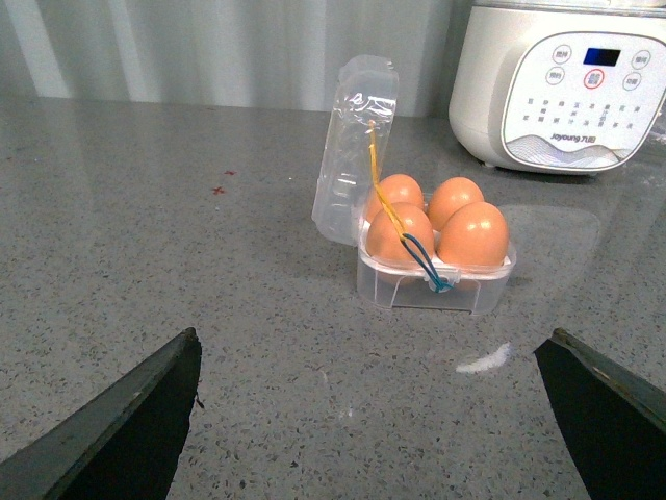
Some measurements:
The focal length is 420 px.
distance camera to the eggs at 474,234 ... 24.4 cm
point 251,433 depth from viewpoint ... 18.7 cm
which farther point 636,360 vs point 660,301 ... Point 660,301
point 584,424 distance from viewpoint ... 8.6 cm
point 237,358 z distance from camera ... 22.4 cm
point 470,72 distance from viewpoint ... 47.4 cm
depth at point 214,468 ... 17.3 cm
